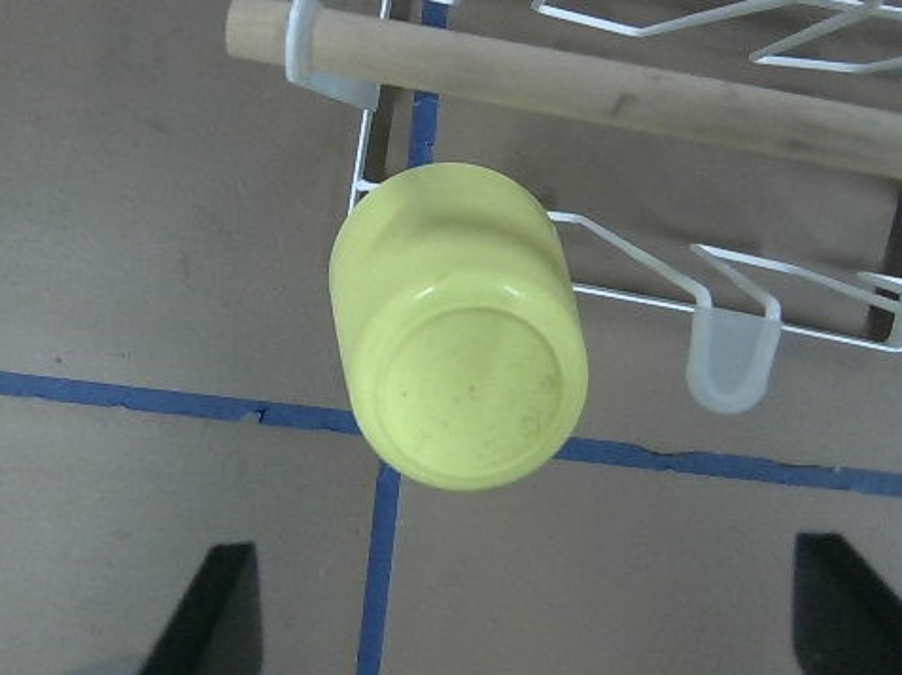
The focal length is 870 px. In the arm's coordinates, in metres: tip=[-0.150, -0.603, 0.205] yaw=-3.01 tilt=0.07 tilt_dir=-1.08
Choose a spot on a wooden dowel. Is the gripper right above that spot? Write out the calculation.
Wooden dowel: at (589, 89)
Going straight down, the gripper lands at: (512, 481)
Offset right in the image ~ 0.017 m
Offset up in the image ~ 0.090 m
Image right, in the arm's axes = (cos(yaw), sin(yaw)) = (cos(-3.01), sin(-3.01)) = (-0.991, -0.131)
Image up, in the arm's axes = (-sin(yaw), cos(yaw)) = (0.131, -0.991)
Move = offset right * image right + offset up * image up = 0.017 * (-0.991, -0.131) + 0.090 * (0.131, -0.991) = (-0.005, -0.091) m
Goal = tip + move = (-0.150, -0.603) + (-0.005, -0.091) = (-0.155, -0.694) m
Length of the move = sqrt((-0.005)**2 + (-0.091)**2) = 0.091 m
Lined up (within 0.02 m)? 0.091 >= 0.02, so no
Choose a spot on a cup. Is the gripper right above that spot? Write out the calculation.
Cup: at (462, 350)
Going straight down, the gripper lands at: (512, 481)
Offset right in the image ~ -0.011 m
Offset up in the image ~ 0.033 m
Image right, in the arm's axes = (cos(yaw), sin(yaw)) = (cos(-3.01), sin(-3.01)) = (-0.991, -0.131)
Image up, in the arm's axes = (-sin(yaw), cos(yaw)) = (0.131, -0.991)
Move = offset right * image right + offset up * image up = -0.011 * (-0.991, -0.131) + 0.033 * (0.131, -0.991) = (0.015, -0.031) m
Goal = tip + move = (-0.150, -0.603) + (0.015, -0.031) = (-0.135, -0.634) m
Length of the move = sqrt(0.015**2 + (-0.031)**2) = 0.034 m
Lined up (within 0.02 m)? 0.034 >= 0.02, so no
